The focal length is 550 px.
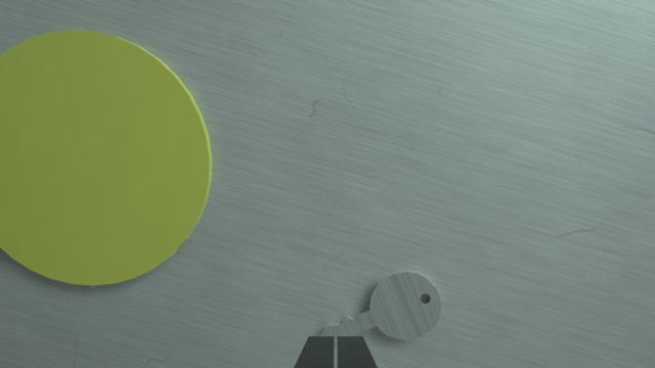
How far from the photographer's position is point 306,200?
0.210 metres

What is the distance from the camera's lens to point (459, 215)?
0.208 m

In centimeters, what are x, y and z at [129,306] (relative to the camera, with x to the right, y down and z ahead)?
(-7.8, 4.8, 22.0)

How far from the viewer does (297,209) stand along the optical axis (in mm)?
211

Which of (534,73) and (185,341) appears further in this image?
(185,341)

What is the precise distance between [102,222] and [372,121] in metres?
0.109

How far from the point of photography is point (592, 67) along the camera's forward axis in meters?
0.198

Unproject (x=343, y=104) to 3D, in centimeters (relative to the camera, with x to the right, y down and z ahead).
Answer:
(0.6, -2.9, 20.4)

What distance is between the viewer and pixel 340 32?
20.0 cm

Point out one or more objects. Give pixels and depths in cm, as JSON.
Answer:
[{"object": "coaster", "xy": [96, 157], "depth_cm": 20.7}, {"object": "key", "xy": [394, 308], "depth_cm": 21.1}]

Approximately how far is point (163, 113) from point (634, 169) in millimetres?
173

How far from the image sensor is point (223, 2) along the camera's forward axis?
20.1cm

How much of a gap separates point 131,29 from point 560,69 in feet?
0.512

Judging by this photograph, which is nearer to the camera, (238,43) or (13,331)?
(238,43)

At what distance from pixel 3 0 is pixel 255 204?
11.9cm

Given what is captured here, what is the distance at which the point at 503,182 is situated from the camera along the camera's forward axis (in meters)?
0.206

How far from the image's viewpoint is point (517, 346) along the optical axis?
0.215 m
